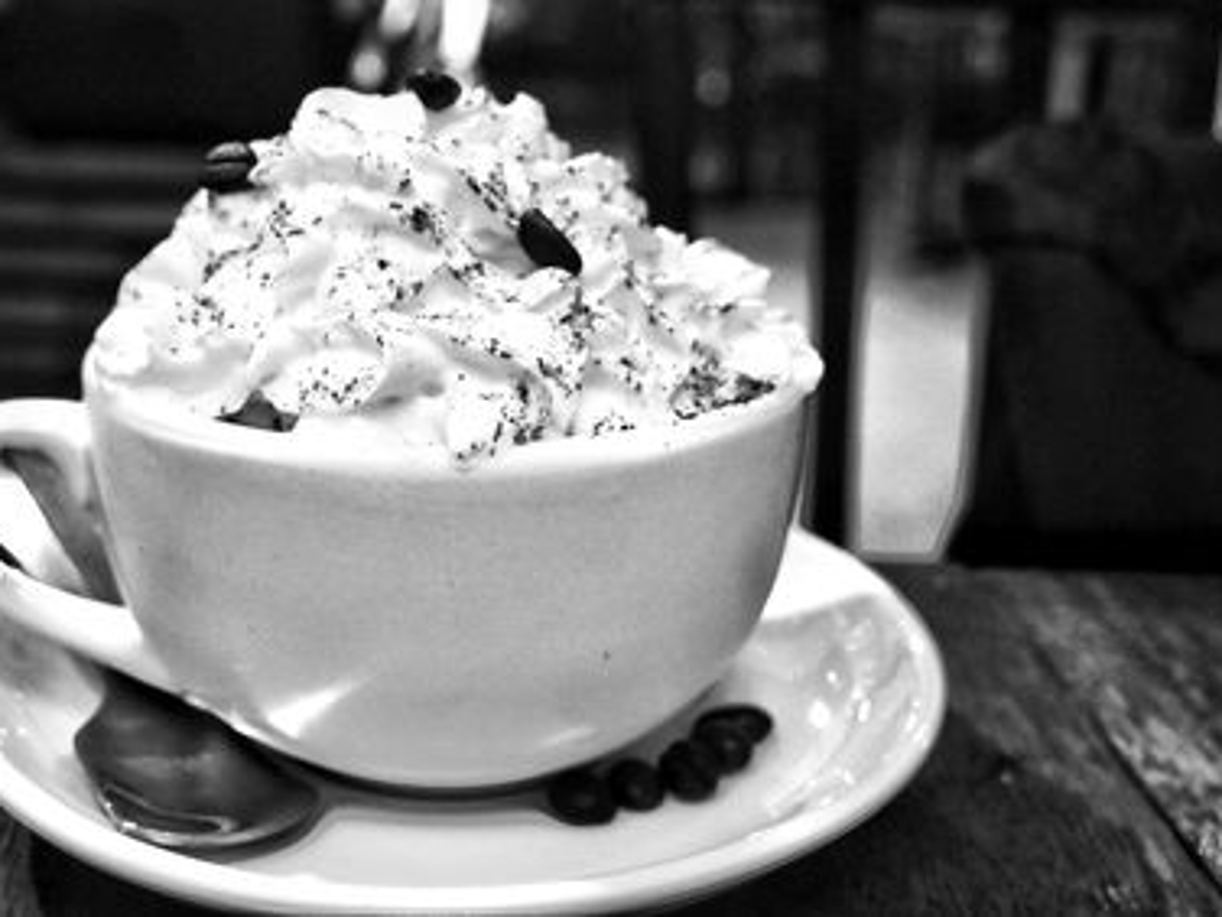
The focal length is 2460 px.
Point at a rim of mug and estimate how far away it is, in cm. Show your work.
Pixel: (433, 456)
Opposite edges: (89, 404), (797, 411)
Size in the image = sqrt((797 - 89)**2 + (411 - 404)**2) = 708 px
Real size ~ 9.9 cm
Distance = focal length * real size / size in the image = 2460 * 9.9 / 708 = 34.4 cm
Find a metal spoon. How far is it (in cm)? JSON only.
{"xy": [131, 717], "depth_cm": 38.6}
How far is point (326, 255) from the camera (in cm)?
37.1
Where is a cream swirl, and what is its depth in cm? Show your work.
Pixel: (443, 291)
Opposite edges: (131, 271), (801, 330)
Size in the image = sqrt((801 - 131)**2 + (330 - 271)**2) = 673 px
Real size ~ 10.2 cm
Distance = focal length * real size / size in the image = 2460 * 10.2 / 673 = 37.3 cm
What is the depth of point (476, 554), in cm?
34.1
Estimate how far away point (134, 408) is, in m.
0.353
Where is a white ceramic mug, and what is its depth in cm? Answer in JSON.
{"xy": [404, 580], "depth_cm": 34.1}
